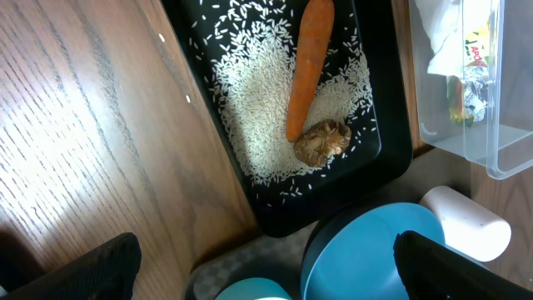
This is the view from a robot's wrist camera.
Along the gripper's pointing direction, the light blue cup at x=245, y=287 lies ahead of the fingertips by 0.133 m.
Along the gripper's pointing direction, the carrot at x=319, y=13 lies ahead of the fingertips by 0.192 m.
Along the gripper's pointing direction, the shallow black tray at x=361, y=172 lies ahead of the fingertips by 0.212 m.
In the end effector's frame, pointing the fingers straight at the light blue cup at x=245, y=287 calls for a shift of 0.026 m left and 0.198 m down.
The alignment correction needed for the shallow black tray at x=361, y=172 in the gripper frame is 0.113 m right and 0.094 m down.
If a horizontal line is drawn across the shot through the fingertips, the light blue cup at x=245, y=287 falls below it.
